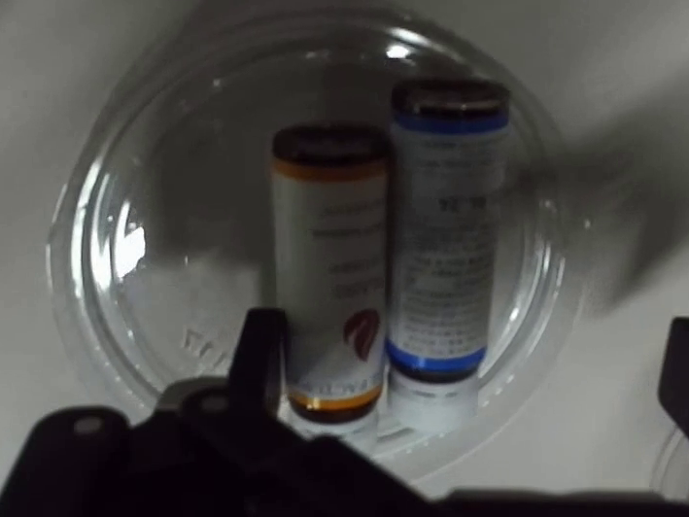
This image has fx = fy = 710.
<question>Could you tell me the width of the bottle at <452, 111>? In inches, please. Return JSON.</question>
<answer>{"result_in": 0.9}</answer>
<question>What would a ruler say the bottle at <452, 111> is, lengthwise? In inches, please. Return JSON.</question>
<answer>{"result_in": 3.2}</answer>
